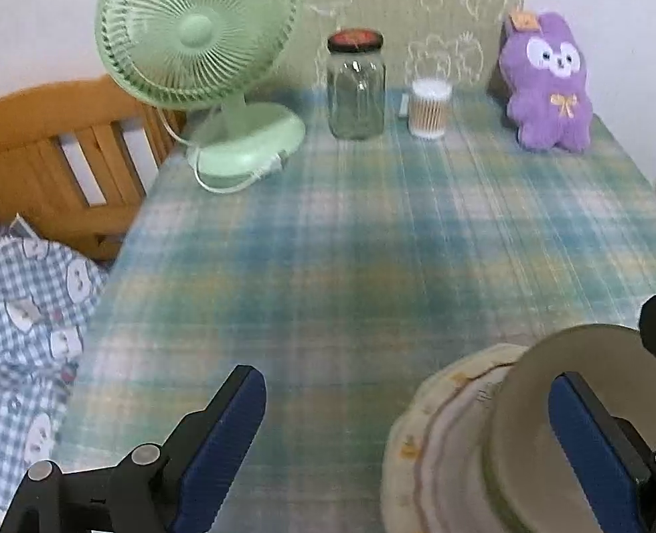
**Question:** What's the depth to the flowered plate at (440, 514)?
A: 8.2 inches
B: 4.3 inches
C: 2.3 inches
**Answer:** A

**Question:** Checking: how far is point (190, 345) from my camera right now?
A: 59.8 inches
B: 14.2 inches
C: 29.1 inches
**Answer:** B

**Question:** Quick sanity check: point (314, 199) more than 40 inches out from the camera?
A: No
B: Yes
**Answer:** A

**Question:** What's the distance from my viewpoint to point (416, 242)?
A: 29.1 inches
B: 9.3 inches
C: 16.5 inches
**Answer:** C

